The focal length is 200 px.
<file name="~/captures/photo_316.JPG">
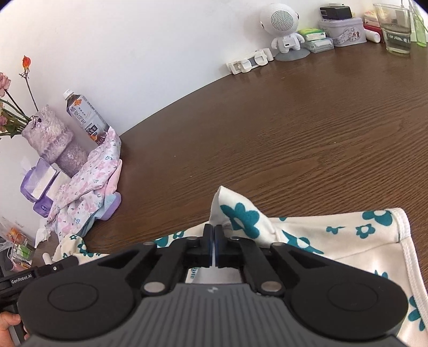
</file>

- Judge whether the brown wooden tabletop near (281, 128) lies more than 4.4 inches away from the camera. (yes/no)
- Yes
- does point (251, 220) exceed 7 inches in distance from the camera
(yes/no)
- No
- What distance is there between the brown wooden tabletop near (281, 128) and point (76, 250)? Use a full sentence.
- The distance of the brown wooden tabletop near (281, 128) from point (76, 250) is about 13.8 inches.
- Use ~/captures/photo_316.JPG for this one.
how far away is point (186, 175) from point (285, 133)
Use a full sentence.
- Point (285, 133) and point (186, 175) are 5.3 inches apart.
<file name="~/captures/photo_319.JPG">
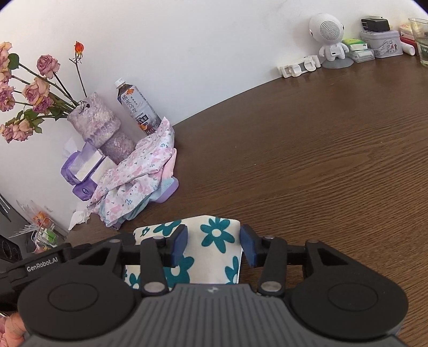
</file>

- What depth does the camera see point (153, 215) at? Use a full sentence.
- Point (153, 215) sits 12.3 inches from the camera.
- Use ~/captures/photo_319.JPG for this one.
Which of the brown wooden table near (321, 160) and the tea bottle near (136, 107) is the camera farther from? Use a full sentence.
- Ranking the brown wooden table near (321, 160) and the tea bottle near (136, 107) by depth, the farther comes out as the tea bottle.
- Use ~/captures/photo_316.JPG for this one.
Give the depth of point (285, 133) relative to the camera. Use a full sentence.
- The camera is separated from point (285, 133) by 8.6 inches.
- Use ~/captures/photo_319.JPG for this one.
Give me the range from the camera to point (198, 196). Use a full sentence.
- Point (198, 196) appears at a camera distance of 11.3 inches.
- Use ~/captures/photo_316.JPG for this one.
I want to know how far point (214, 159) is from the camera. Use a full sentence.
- The depth of point (214, 159) is 9.9 inches.
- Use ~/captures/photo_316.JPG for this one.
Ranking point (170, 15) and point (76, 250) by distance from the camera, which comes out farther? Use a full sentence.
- In terms of distance to the camera, between point (170, 15) and point (76, 250) the larger belongs to point (170, 15).
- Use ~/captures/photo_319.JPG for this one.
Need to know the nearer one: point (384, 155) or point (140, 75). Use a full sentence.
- Weighing point (384, 155) against point (140, 75) for camera distance, the nearer is point (384, 155).
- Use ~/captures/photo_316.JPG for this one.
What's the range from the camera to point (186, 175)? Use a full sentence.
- Point (186, 175) lies at roughly 10.1 inches from the camera.
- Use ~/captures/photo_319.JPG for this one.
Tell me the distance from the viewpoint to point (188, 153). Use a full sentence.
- From where the picture was taken, point (188, 153) is about 15.6 inches away.
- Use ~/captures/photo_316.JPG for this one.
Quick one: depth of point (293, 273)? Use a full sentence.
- Looking through the camera, point (293, 273) is about 2.4 inches away.
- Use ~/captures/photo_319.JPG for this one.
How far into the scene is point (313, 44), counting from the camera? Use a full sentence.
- Point (313, 44) is at a depth of 14.4 inches.
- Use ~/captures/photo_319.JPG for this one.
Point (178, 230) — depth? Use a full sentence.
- The distance from the camera to point (178, 230) is 4.9 inches.
